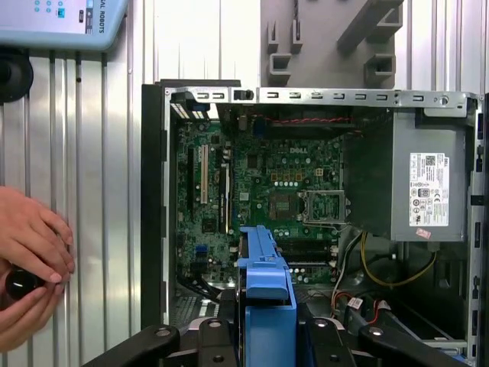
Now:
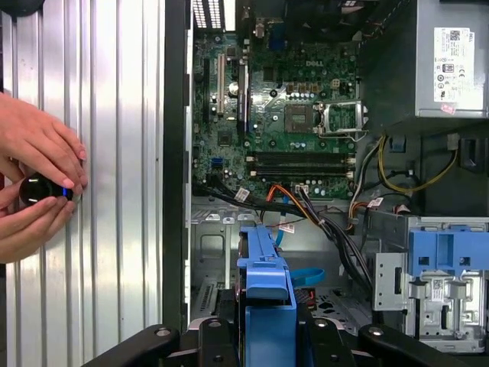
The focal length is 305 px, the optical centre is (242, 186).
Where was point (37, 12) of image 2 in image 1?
[23, 97]
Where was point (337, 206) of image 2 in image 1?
[320, 290]
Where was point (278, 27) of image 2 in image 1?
[261, 119]
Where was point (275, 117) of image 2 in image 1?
[259, 205]
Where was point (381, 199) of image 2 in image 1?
[361, 301]
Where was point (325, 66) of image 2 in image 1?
[309, 154]
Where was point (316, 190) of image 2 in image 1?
[299, 278]
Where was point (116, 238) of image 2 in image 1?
[103, 319]
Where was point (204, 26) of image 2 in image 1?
[187, 117]
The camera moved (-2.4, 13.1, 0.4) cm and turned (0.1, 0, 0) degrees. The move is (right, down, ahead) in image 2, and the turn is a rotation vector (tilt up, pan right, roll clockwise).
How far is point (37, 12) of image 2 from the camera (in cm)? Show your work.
Match in image 1: (23, 97)
Lens distortion: small
Without the rotation = (23, 97) rotated by (-0.1, 0, 0) degrees = (23, 98)
Disparity in y = 98 - 12 = 86 px
Pixels from centre = 98 - 186 = -88 px
Depth = (focal length * move down - pixels from centre * move ahead) / disparity = (305 * 13.1 - (-88) * 0.4) / 86 = (3995.5 - (-35.2)) / 86 = 4030.7 / 86 = 46.9 cm
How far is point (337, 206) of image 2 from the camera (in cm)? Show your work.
Match in image 1: (320, 290)
Lens distortion: small
Without the rotation = (320, 290) rotated by (-0.1, 0, 0) degrees = (320, 291)
Disparity in y = 291 - 206 = 85 px
Pixels from centre = 291 - 186 = 105 px
Depth = (focal length * move down - pixels from centre * move ahead) / disparity = (305 * 13.1 - 105 * 0.4) / 85 = (3995.5 - 42) / 85 = 3953.5 / 85 = 46.5 cm
